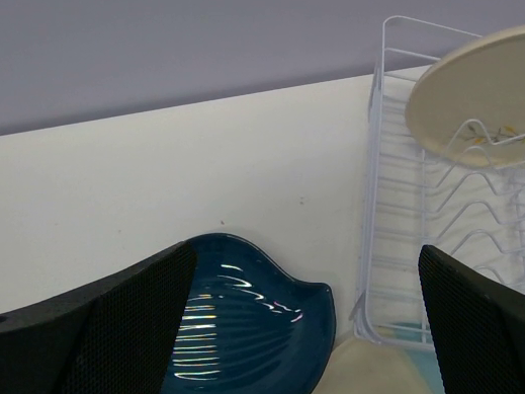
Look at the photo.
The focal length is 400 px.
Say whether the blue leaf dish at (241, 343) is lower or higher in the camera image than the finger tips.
Lower.

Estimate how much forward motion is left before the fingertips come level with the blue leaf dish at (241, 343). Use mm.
36 mm.

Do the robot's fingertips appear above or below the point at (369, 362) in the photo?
Above.

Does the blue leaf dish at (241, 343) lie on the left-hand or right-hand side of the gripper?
Left.

